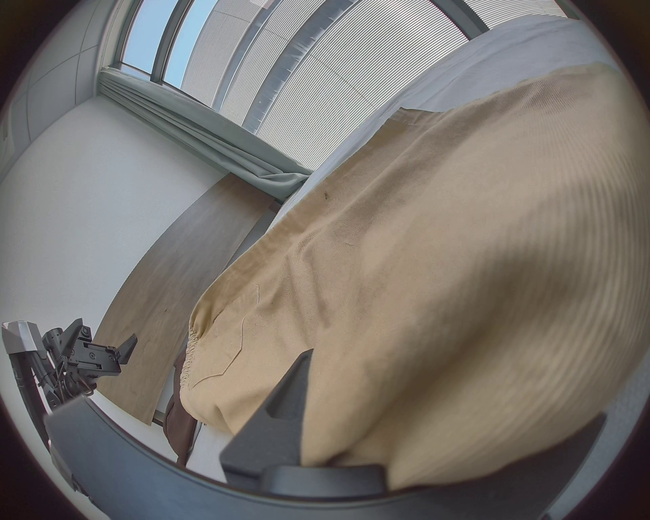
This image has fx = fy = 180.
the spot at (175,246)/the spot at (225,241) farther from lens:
The spot at (225,241).
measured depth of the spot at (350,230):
14.1 centimeters.
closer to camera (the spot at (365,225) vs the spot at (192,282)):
The spot at (365,225).
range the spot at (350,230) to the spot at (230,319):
20.5 centimeters.
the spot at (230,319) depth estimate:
22.4 centimeters.
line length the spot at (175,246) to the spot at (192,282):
21.3 centimeters.
